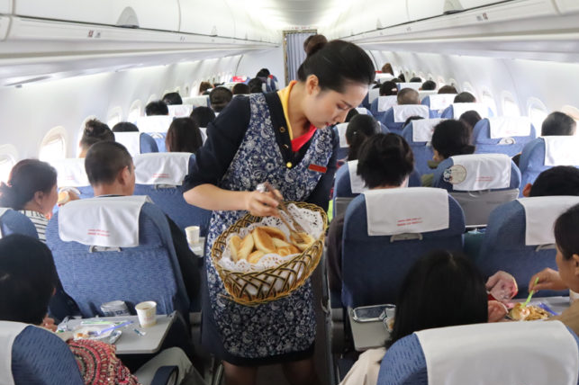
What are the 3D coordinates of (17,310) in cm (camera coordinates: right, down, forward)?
(-92, 40, 157)

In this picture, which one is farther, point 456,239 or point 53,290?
point 456,239

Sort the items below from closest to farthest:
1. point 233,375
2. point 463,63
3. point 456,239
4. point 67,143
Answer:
point 233,375 → point 456,239 → point 67,143 → point 463,63

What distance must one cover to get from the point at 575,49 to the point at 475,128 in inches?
104

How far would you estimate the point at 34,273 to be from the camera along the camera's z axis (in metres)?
1.58

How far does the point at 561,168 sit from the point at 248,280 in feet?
6.39

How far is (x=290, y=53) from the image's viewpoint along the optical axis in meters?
23.0

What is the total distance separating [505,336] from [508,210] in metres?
1.13

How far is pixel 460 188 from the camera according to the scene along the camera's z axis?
3.27 meters

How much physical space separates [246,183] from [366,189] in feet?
4.28

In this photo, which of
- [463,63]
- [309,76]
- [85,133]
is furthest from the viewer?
[463,63]

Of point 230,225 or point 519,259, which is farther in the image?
point 519,259

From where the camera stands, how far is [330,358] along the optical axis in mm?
2713

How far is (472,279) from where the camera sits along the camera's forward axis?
1.35 m

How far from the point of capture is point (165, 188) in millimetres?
3876

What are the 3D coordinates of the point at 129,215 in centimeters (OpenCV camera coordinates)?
(-70, 10, 202)

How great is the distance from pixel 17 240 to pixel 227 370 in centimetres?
95

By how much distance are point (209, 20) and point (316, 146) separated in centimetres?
552

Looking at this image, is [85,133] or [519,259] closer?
[519,259]

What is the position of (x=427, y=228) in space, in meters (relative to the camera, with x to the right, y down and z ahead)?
(0.67, 0.17, 2.15)

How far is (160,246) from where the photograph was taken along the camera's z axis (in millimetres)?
2103

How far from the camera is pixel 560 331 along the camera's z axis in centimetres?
99

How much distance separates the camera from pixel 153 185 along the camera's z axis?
12.7 ft
